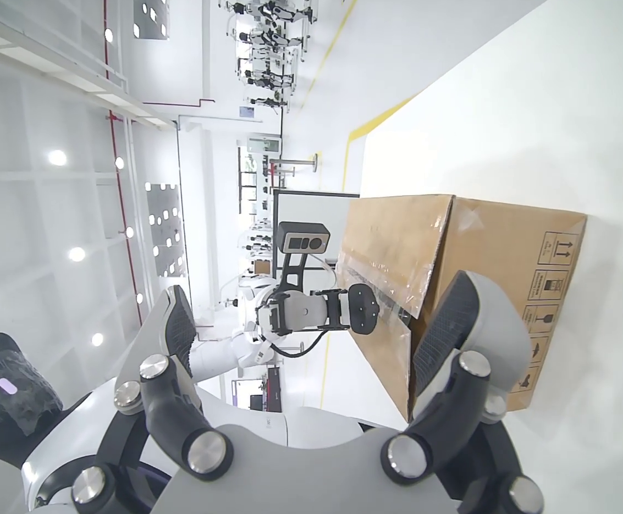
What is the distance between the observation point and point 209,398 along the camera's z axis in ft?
1.921

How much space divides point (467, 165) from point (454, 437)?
18.38 inches

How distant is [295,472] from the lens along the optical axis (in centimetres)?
5.7

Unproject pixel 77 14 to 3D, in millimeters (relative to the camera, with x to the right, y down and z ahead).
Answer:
(-3384, -3512, 3402)

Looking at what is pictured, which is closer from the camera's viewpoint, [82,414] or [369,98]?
[82,414]

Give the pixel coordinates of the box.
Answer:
(490, 274)

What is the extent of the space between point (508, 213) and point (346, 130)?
2.844m

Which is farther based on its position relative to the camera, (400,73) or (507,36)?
(400,73)

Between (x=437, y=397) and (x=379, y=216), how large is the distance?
1.078ft

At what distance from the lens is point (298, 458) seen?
5.9 cm

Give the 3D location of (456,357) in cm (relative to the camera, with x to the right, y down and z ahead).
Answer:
(4.1, 2.9, 7.5)

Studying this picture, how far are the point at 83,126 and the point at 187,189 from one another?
2.019m

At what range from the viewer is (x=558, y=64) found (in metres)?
0.274

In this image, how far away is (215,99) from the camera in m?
5.211

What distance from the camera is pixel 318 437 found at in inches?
21.29

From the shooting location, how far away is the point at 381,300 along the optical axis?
1.162ft

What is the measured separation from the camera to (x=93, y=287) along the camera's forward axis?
4389mm
